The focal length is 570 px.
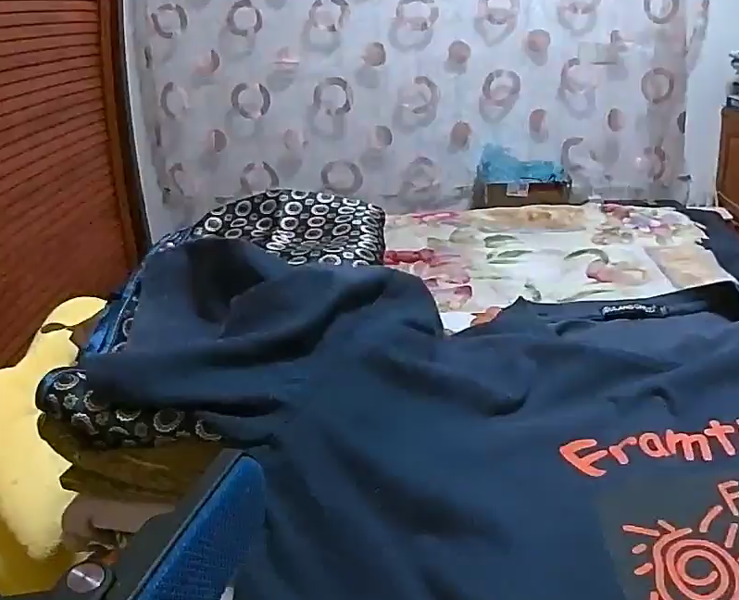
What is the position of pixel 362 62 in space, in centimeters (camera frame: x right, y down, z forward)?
(-5.6, -86.2, 197.7)

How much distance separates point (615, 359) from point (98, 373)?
315 mm

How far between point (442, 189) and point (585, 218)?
0.841 meters

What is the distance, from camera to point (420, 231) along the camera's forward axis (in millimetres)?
1407

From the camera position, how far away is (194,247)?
13.93 inches

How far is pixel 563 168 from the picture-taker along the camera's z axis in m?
2.045

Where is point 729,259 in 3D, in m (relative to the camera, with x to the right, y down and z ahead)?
(0.811, -0.094, 1.116)

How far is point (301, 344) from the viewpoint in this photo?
29.2 cm

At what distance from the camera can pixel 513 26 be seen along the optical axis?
1.880 meters

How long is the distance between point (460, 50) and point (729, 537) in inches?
79.03

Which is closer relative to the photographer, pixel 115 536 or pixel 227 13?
pixel 115 536

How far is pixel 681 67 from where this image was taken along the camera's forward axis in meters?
1.829

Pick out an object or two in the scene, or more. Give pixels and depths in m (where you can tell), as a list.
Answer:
- navy T-shirt [480, 510]: 0.262 m
- yellow plush toy [7, 464]
- dark patterned pillow [313, 223]: 0.474 m

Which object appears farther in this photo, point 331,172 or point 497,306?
point 331,172

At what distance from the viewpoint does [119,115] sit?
1202 millimetres

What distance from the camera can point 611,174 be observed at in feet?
6.698

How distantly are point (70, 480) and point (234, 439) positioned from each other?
12.4 centimetres

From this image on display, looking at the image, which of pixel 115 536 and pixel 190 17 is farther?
pixel 190 17
